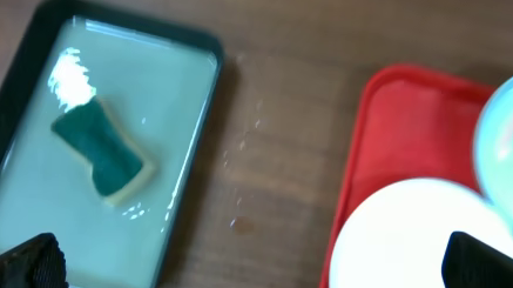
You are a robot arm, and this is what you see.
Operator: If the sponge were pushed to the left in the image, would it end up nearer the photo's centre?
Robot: No
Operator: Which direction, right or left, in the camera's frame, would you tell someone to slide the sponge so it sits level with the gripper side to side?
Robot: Right
